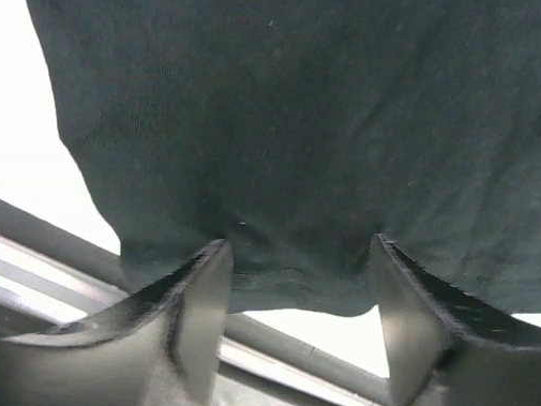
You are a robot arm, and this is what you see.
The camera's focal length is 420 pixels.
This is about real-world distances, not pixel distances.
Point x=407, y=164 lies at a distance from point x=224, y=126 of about 59 millimeters.
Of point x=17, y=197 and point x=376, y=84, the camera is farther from point x=17, y=197.
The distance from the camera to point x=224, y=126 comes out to 127 millimeters.
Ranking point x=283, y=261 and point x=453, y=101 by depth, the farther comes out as point x=283, y=261.
